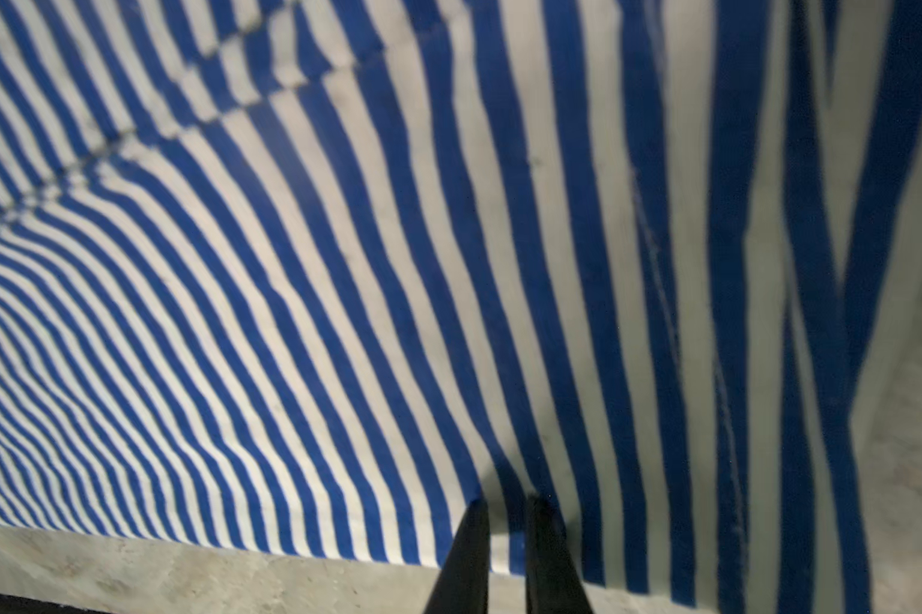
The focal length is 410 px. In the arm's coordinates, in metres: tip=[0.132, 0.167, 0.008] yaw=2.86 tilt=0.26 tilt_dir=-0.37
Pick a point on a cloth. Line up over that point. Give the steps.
Cloth: pixel (387, 229)
Spot straight below the gripper: (503, 509)
Error right in the image ≈ -0.022 m
Error up in the image ≈ 0.064 m
Image right, in the arm's axes = (cos(yaw), sin(yaw)) = (cos(2.86), sin(2.86)) = (-0.961, 0.278)
Image up, in the arm's axes = (-sin(yaw), cos(yaw)) = (-0.278, -0.961)
Move = error right × image right + error up × image up = -0.022 × (-0.961, 0.278) + 0.064 × (-0.278, -0.961) = (0.003, -0.068) m
New position = tip + move = (0.132, 0.167) + (0.003, -0.068) = (0.135, 0.099) m
Length of the move = √(0.003² + (-0.068)²) = 0.068 m
Lined up before moving (within 0.02 m)? 0.068 ≥ 0.02, so no
